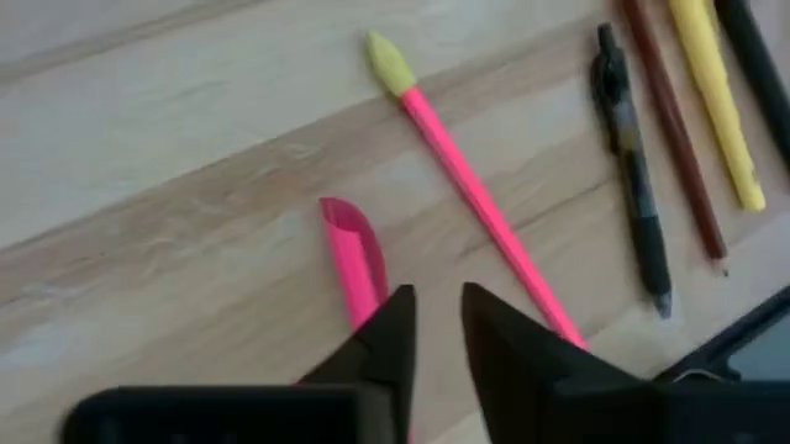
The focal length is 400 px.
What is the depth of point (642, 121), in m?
0.186
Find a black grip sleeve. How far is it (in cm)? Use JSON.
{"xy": [646, 227], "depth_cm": 18.8}
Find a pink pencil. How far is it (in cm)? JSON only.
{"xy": [390, 67], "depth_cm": 14.6}
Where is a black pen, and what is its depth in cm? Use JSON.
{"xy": [610, 72], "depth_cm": 17.3}
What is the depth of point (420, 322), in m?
0.164
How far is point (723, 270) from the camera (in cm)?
21.7
